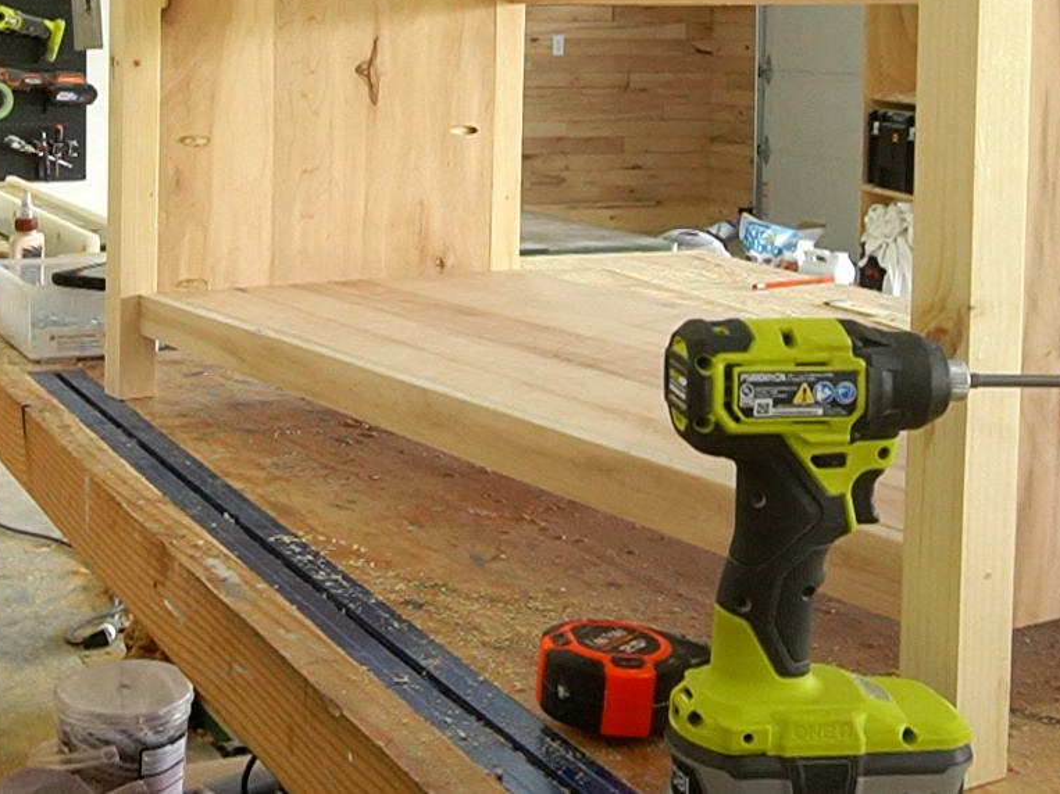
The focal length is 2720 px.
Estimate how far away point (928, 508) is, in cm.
130.5
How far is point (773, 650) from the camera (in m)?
1.243
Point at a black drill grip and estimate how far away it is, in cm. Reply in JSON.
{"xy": [780, 550], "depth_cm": 123.7}
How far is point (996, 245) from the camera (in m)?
1.291
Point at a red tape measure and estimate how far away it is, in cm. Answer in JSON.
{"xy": [613, 675], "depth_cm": 136.8}
